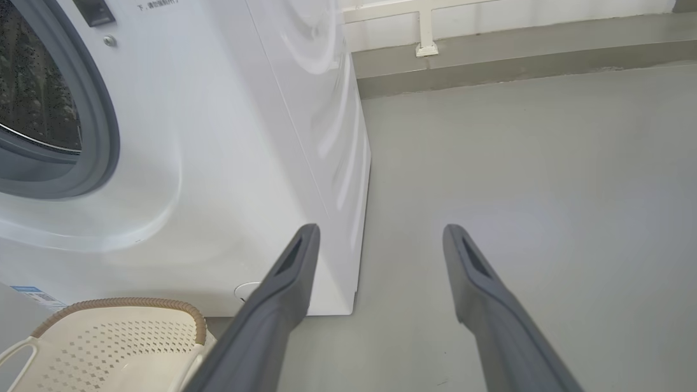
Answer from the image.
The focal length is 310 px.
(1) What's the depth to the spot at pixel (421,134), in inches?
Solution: 28.7
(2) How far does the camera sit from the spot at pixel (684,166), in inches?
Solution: 18.7
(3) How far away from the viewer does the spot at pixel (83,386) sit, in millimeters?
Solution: 457
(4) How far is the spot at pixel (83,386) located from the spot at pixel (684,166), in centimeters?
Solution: 101.9
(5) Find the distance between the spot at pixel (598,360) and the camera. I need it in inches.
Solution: 13.0
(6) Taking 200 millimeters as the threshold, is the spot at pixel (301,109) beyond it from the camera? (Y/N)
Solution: Y.
